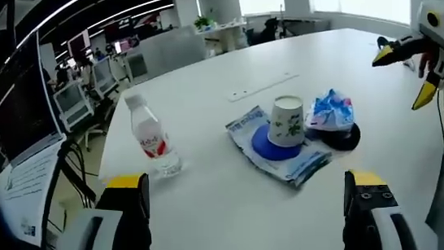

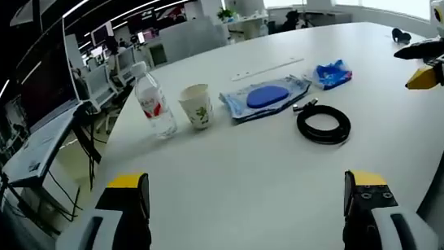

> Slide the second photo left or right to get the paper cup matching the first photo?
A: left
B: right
B
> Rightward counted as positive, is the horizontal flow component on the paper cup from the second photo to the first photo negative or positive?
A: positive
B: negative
A
